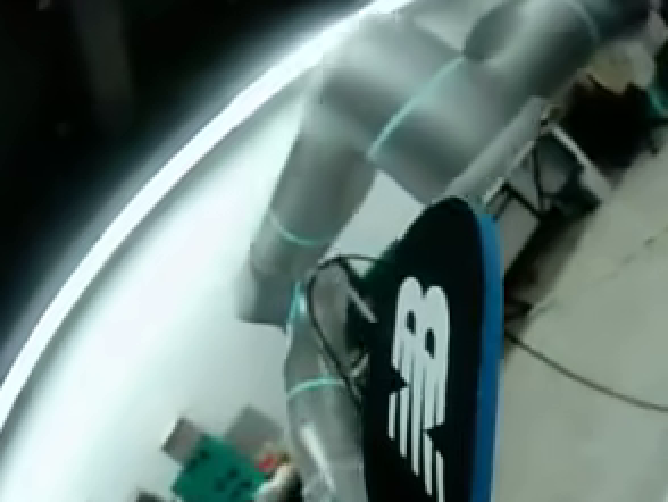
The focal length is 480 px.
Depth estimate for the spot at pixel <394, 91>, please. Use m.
Roughly 0.36 m.
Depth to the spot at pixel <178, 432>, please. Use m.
Roughly 2.55 m.
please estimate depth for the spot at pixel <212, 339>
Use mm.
Roughly 3124 mm.
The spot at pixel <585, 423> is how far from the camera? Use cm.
Roughly 175 cm.
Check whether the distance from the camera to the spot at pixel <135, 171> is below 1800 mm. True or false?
False.
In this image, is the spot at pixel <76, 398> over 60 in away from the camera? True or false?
True.
